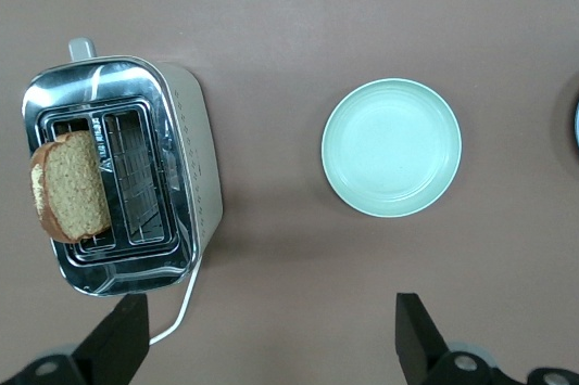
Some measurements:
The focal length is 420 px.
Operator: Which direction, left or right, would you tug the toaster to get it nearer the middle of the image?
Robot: right
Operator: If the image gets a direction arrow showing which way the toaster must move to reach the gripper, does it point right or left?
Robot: right
